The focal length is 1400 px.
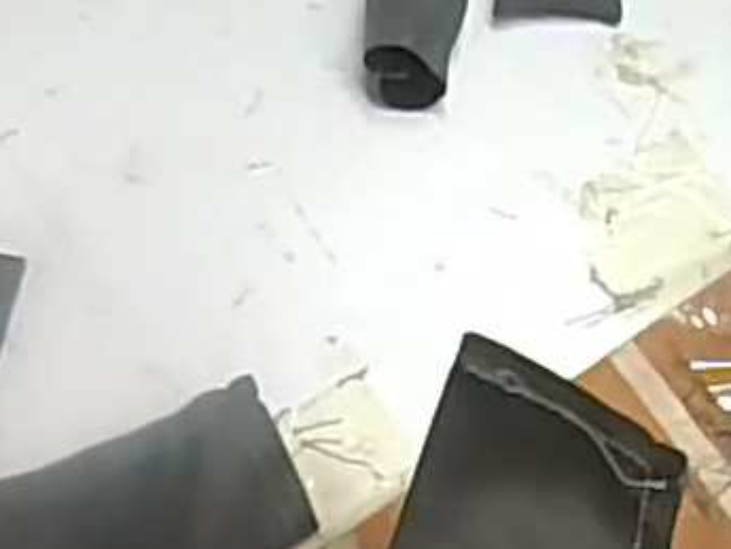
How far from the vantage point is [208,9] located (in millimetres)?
489

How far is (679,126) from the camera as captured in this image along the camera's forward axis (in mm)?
456

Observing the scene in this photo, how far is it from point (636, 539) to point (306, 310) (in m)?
0.193

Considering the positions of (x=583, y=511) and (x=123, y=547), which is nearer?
(x=583, y=511)

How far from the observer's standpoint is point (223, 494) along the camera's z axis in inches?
16.62

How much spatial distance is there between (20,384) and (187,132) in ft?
0.315

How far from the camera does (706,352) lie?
1.357ft

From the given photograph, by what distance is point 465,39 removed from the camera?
0.473m

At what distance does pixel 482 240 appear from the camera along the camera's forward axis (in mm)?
448

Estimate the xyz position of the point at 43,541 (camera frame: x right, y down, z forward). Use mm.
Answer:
(-89, 75, 416)

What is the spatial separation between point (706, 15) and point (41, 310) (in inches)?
9.34

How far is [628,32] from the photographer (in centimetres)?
46.9

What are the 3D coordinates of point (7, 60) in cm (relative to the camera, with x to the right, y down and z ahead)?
(-11.7, -7.1, 49.0)

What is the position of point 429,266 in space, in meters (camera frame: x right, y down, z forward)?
(0.020, -0.003, 0.446)

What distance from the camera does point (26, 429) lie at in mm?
435

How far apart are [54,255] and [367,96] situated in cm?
11.1

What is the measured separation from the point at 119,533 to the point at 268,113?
0.142 m

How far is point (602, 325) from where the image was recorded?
0.428 m

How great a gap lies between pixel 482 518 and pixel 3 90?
28.6 centimetres

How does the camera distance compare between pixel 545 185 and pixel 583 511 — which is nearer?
pixel 583 511
